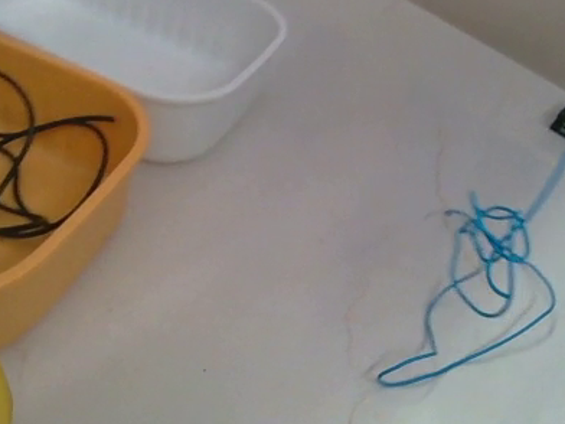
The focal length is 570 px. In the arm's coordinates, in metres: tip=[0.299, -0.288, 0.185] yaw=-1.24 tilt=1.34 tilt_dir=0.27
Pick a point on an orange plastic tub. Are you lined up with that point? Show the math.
Orange plastic tub: pixel (20, 289)
Where the gripper would land if lowered vertically: below the image
Offset right in the image ≈ -0.084 m
Offset up in the image ≈ 0.095 m
Image right, in the arm's axes = (cos(yaw), sin(yaw)) = (cos(-1.24), sin(-1.24)) = (0.325, -0.946)
Image up, in the arm's axes = (-sin(yaw), cos(yaw)) = (0.946, 0.325)
Move = offset right × image right + offset up × image up = -0.084 × (0.325, -0.946) + 0.095 × (0.946, 0.325) = (0.063, 0.110) m
New position = tip + move = (0.299, -0.288) + (0.063, 0.110) = (0.362, -0.178) m
Distance to move = √(0.063² + 0.110²) = 0.127 m
Lined up (within 0.02 m)? 0.127 ≥ 0.02, so no
